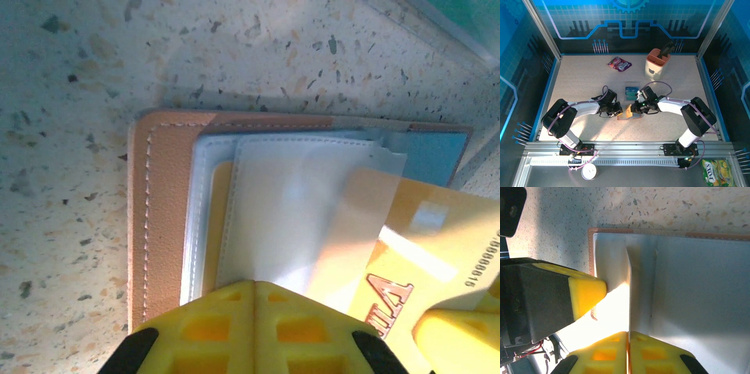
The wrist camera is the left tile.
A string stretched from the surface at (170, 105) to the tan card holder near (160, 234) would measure 0.029 m.
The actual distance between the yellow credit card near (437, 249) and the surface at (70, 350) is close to 0.116 m.
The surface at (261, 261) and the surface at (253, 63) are 0.053 m apart.
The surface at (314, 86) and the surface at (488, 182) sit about 0.196 m from each other.
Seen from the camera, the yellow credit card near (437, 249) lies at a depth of 0.104 m.
